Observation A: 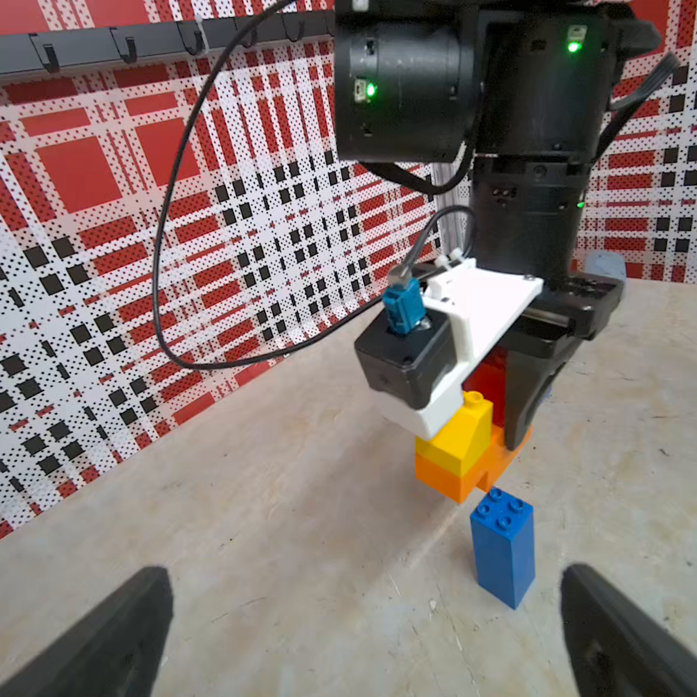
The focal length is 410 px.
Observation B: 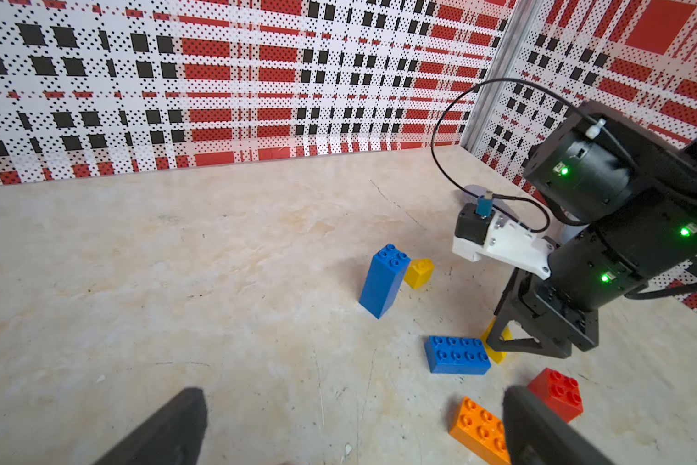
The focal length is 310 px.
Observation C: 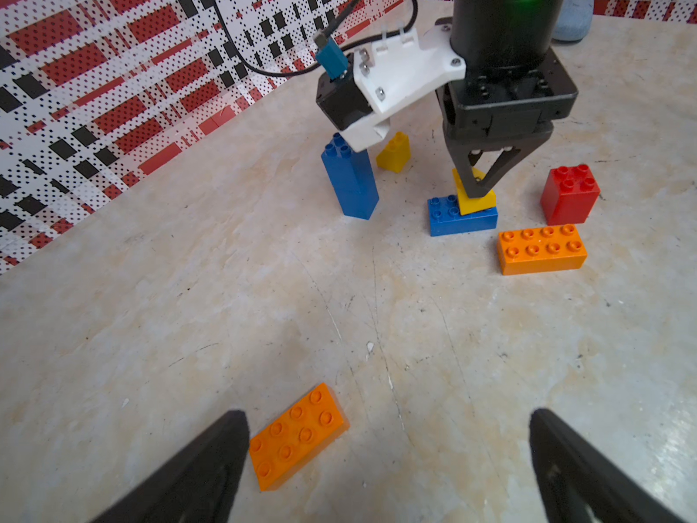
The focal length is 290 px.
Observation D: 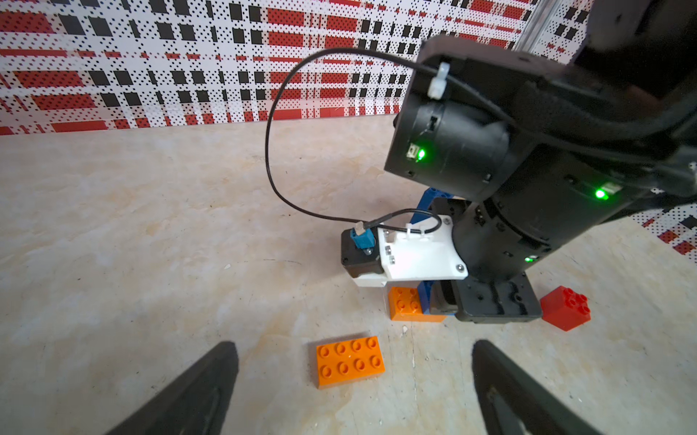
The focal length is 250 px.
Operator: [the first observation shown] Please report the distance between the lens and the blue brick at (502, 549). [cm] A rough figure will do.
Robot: Around 27 cm.
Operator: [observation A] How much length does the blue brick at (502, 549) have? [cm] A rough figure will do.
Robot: Around 9 cm.
